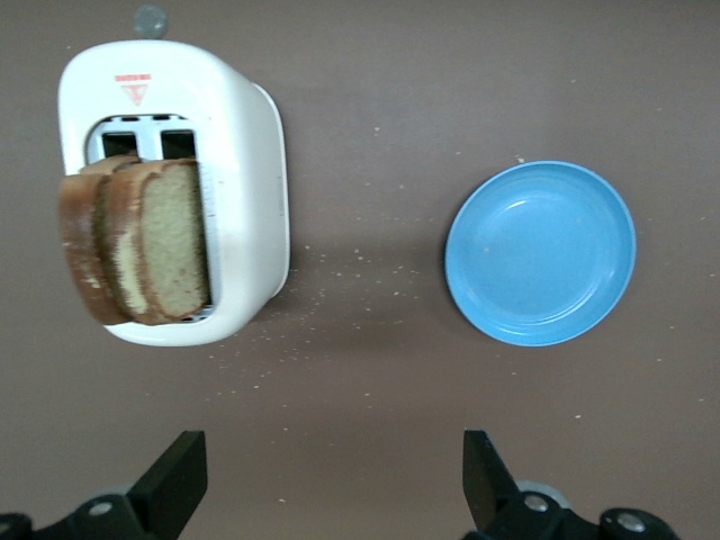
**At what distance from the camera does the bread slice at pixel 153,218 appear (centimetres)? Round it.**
26 cm

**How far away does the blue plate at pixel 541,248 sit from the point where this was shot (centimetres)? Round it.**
47 cm

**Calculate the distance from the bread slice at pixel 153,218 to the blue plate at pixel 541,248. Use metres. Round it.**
0.38 m

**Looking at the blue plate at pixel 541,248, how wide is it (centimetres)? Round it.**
20 cm

